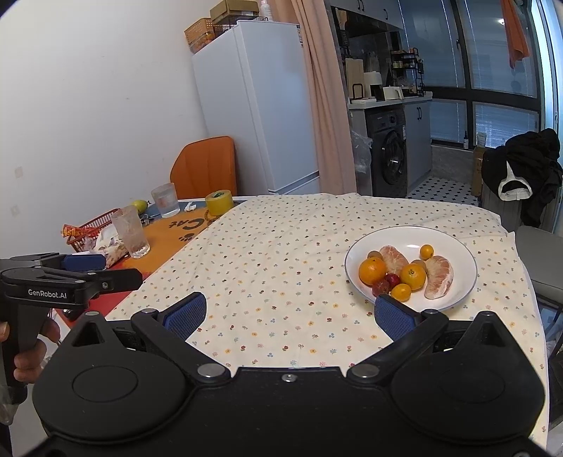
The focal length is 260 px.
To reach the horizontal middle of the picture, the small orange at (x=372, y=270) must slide left.
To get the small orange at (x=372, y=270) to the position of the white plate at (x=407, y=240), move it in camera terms 0.088m to the right, 0.041m up and 0.067m forward.
